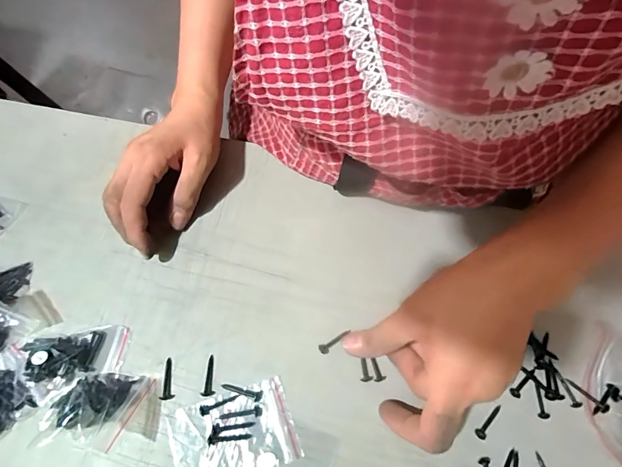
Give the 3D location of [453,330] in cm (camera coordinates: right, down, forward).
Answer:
(8.7, 6.0, 23.2)

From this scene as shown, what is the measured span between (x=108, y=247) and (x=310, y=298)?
0.19 metres

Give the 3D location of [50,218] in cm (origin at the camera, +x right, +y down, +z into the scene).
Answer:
(-25.3, -1.5, 34.1)

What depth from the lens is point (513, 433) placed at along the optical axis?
0.29 meters

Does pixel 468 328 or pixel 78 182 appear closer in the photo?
pixel 468 328

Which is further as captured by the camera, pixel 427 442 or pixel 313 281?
pixel 313 281

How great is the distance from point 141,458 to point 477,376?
0.24 meters

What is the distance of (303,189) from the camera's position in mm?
365

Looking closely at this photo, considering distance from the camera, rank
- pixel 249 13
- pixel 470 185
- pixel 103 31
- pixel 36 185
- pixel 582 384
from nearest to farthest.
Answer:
pixel 249 13 < pixel 470 185 < pixel 582 384 < pixel 36 185 < pixel 103 31

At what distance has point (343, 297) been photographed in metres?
0.32

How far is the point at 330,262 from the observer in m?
0.34

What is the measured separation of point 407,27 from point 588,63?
0.08 m

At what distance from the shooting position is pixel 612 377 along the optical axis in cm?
30.5

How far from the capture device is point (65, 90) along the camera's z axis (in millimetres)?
1482

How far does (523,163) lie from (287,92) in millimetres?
152

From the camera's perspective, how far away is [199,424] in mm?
275

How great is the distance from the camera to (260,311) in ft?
1.03

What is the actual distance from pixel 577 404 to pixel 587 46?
0.26 metres

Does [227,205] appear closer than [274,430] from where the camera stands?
No

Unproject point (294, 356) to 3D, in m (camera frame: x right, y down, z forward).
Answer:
(-0.014, 0.100, 0.300)

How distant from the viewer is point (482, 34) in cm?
16.5

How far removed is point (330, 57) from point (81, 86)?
1.77 m

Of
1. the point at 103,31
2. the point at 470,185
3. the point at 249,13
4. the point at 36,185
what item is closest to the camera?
the point at 249,13
